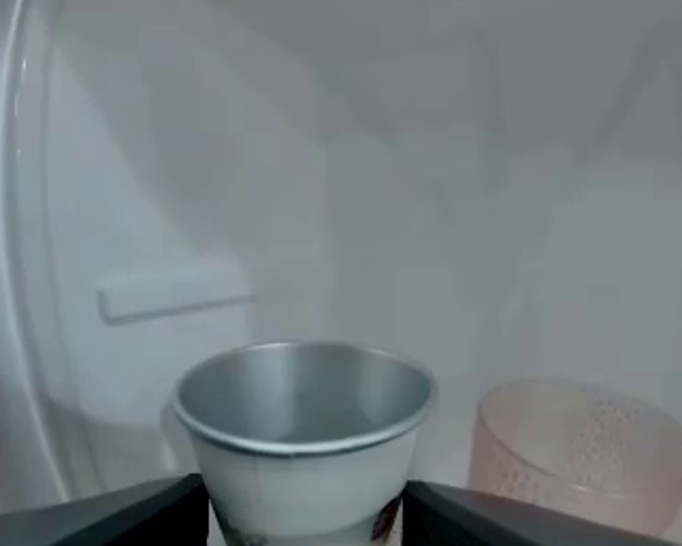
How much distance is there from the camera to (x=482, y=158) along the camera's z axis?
17.4cm

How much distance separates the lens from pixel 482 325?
17.6 cm

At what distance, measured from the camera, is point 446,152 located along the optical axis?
0.181 meters

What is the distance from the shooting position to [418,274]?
7.45 inches

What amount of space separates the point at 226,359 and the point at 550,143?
190 mm

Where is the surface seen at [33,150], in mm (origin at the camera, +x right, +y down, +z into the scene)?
(-107, -49, 84)

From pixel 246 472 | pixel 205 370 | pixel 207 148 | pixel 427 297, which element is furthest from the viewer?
pixel 427 297

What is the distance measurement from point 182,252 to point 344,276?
0.103 meters

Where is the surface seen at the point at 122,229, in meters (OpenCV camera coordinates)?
(-0.085, -0.020, 0.111)

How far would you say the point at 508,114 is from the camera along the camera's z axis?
166 mm

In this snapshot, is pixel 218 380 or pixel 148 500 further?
pixel 218 380

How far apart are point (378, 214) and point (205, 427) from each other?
0.531 feet

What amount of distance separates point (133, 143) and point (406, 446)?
0.468 ft

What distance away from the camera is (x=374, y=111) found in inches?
7.62

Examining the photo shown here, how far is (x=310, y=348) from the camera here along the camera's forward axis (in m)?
0.100

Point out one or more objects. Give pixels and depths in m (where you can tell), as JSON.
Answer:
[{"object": "paper cup", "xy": [301, 453], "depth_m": 0.052}, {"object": "translucent pink cup", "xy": [580, 457]}]

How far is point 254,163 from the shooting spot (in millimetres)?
161
